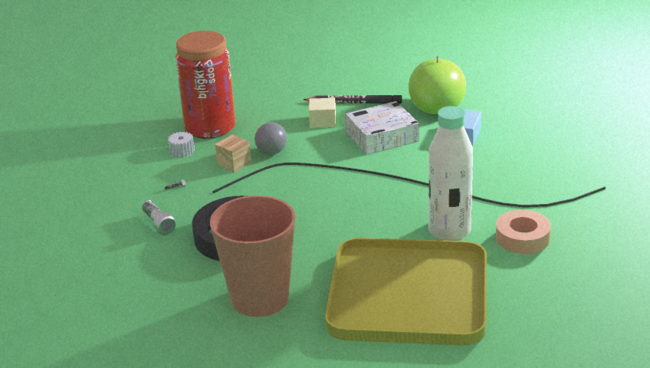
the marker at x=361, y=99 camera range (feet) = 5.4
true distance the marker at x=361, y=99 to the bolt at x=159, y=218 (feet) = 1.3
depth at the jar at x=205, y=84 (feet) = 5.1
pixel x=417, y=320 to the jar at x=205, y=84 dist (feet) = 1.6
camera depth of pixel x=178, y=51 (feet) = 5.1
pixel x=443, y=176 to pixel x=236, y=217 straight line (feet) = 0.8
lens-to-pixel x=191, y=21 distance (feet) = 6.3
